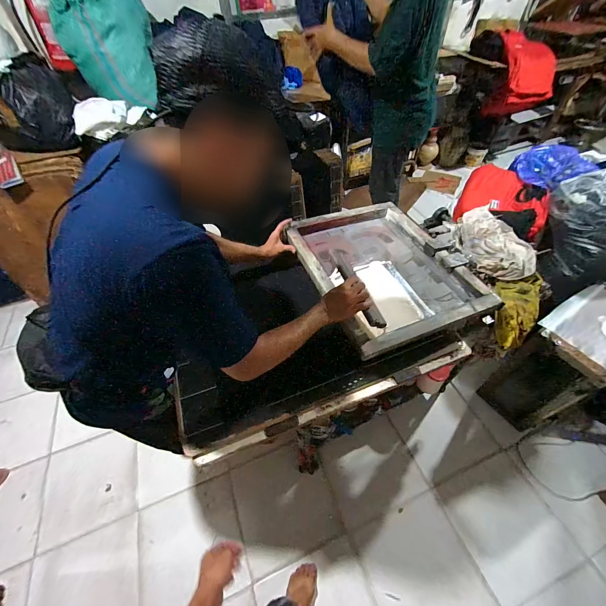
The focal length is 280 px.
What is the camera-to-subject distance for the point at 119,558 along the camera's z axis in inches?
46.93

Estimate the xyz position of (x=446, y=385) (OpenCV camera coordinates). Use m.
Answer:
(0.750, 0.426, 1.491)

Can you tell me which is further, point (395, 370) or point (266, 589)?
point (266, 589)

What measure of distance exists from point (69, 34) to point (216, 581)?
2.596 meters

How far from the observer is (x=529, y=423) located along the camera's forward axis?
1271mm

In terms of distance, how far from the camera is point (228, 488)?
1.263 meters

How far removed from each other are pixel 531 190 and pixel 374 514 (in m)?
1.701

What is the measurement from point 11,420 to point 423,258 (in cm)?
236.3

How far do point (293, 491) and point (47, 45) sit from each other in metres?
2.865

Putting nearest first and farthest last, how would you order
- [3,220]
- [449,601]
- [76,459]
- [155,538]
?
[449,601] < [155,538] < [76,459] < [3,220]

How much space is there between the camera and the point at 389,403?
132.0cm

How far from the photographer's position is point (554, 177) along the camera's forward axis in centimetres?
154.1

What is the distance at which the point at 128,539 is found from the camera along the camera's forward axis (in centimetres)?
122.9

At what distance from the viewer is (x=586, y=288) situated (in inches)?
48.65

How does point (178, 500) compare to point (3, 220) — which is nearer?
point (178, 500)

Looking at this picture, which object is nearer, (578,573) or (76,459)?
(578,573)

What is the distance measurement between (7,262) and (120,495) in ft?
5.697

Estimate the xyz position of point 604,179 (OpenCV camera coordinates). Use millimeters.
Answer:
(1350, -556, 1273)

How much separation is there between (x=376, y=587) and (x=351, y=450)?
0.459m

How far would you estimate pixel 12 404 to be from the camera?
166.1 centimetres

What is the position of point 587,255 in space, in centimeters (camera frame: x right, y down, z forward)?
(124.1, -21.0, 124.1)

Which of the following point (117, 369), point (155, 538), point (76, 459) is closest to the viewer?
point (117, 369)

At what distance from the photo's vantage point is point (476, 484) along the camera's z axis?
1.316m
